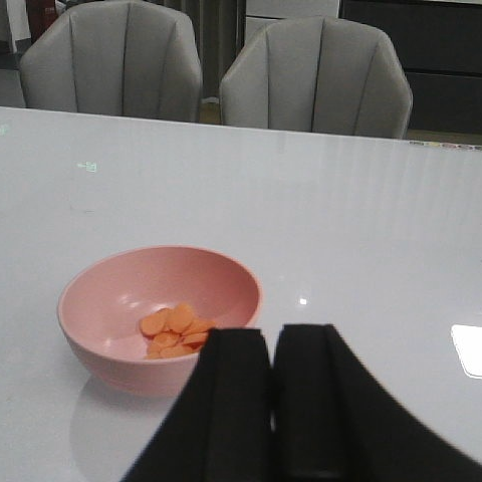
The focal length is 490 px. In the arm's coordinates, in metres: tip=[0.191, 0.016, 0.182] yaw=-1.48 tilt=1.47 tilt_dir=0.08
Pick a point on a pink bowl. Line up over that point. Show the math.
Pink bowl: at (139, 281)
Going straight down, the gripper lands at: (273, 365)
Error right in the picture ~ -0.098 m
Error up in the picture ~ 0.239 m
Picture right, in the arm's axes = (cos(yaw), sin(yaw)) = (cos(-1.48), sin(-1.48)) = (0.091, -0.996)
Picture up, in the arm's axes = (-sin(yaw), cos(yaw)) = (0.996, 0.091)
Move = error right * picture right + error up * picture up = -0.098 * (0.091, -0.996) + 0.239 * (0.996, 0.091) = (0.229, 0.119) m
Goal = tip + move = (0.191, 0.016) + (0.229, 0.119) = (0.420, 0.135) m
Distance to move = sqrt(0.229**2 + 0.119**2) = 0.258 m
Lined up already (within 0.02 m)? 0.258 >= 0.02, so no
